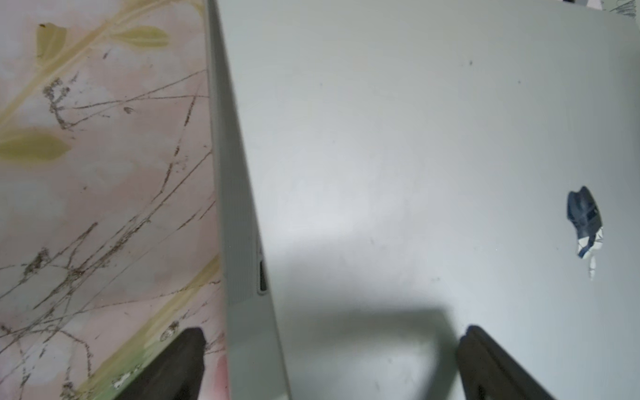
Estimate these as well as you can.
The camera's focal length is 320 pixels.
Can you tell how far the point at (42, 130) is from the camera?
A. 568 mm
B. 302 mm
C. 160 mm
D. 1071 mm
C.

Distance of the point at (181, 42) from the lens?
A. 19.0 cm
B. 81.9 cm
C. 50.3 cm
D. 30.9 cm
A.

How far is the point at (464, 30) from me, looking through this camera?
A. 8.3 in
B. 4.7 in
B.

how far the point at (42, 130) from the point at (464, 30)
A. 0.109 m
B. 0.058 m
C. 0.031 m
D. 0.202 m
D.

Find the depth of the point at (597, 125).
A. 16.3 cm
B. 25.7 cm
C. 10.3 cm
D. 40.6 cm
A.

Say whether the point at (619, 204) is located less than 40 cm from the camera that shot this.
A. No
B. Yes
B.

